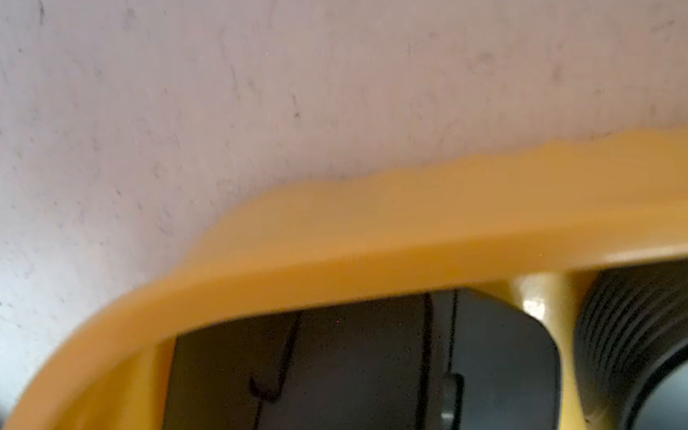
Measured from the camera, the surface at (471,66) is 11.6 cm away.
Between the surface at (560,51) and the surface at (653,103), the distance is 2.3 cm.
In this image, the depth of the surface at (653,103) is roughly 11.9 cm.
